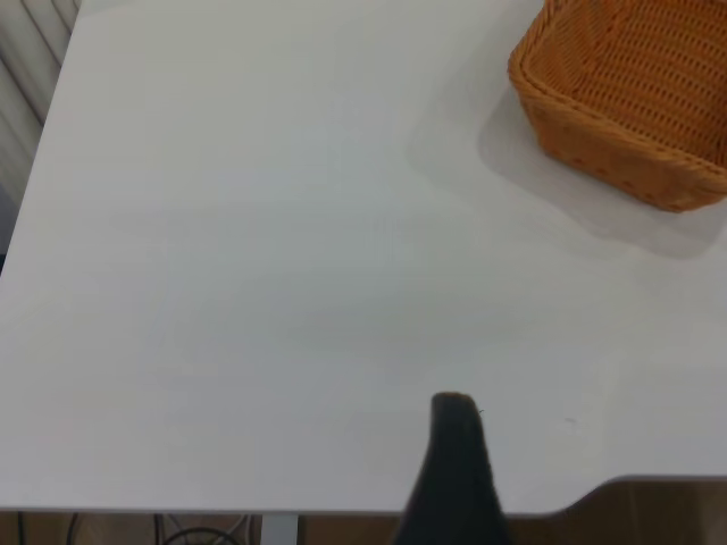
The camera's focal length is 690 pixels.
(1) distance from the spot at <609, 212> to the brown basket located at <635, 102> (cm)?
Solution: Roughly 9.6 cm in a straight line.
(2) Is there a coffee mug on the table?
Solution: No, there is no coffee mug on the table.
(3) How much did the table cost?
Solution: I can't tell from the photo what the table cost.
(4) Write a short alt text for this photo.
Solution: A mostly bare white table with a brown woven basket near the upper right corner and a dark gripper part at the bottom edge.
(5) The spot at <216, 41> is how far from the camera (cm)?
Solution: It's 64.2 cm away.
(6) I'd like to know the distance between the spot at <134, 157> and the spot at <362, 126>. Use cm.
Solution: Best guess: 19.3 cm.
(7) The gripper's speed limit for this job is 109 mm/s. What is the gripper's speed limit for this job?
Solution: The gripper's speed limit for this job is 109 mm/s.
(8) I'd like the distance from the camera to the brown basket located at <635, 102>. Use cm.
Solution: Depth: 57.0 cm.
